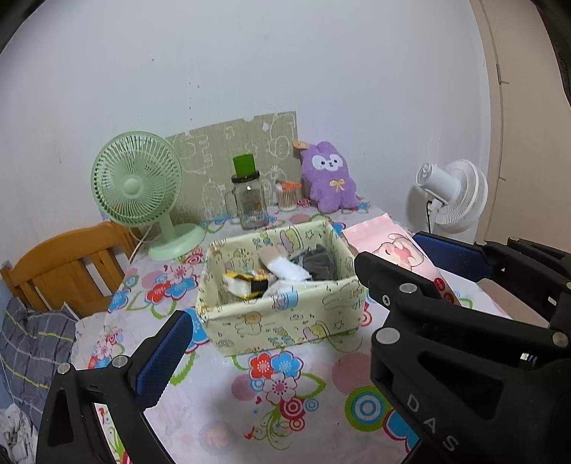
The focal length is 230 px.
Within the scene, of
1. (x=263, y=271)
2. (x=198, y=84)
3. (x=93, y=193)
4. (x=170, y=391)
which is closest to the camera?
(x=170, y=391)

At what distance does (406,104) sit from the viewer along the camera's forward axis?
0.690m

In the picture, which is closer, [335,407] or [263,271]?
[335,407]

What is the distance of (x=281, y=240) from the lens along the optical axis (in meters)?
0.374

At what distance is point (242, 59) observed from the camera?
20.61 inches

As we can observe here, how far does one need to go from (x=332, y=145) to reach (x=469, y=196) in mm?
500

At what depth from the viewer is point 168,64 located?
46.9 cm

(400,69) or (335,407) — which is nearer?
(335,407)

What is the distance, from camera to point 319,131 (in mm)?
676

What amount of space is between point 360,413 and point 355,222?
445 mm

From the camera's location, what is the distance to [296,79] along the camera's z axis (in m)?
0.587

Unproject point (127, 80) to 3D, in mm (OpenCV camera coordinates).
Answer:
(-458, -451, 450)

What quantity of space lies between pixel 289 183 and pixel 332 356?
47.9 cm

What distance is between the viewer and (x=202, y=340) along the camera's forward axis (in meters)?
0.307

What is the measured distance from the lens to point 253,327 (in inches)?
9.86

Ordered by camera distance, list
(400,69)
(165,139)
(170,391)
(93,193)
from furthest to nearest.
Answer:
(400,69) > (165,139) > (93,193) > (170,391)

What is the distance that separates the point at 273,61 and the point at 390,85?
420 mm

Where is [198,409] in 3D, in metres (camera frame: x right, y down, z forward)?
(-0.108, 0.214, 0.208)

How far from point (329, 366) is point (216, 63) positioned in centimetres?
74.3

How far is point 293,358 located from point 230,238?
204mm

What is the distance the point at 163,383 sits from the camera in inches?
2.78

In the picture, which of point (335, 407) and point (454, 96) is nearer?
point (335, 407)

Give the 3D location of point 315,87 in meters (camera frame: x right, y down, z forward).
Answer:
(0.089, -0.445, 0.609)
